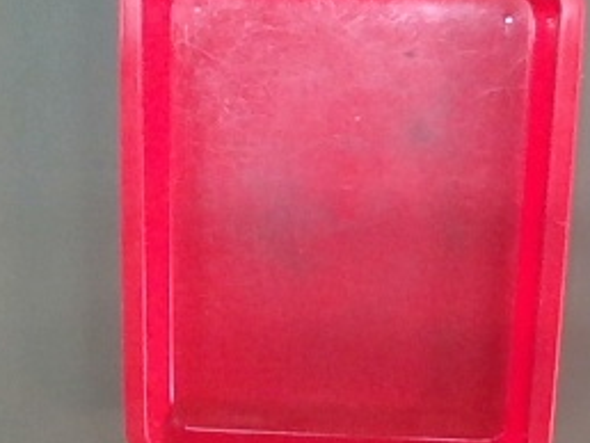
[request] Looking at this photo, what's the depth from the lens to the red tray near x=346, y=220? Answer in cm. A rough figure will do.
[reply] Roughly 55 cm.
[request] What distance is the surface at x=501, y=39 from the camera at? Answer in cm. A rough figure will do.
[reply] It's roughly 52 cm from the lens.
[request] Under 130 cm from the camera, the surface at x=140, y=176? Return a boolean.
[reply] true
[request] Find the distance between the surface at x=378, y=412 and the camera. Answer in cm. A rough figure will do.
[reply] Roughly 57 cm from the viewpoint.
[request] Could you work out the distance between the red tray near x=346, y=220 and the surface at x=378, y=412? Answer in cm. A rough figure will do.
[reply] Around 13 cm.
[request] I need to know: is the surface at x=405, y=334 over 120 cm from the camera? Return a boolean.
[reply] false
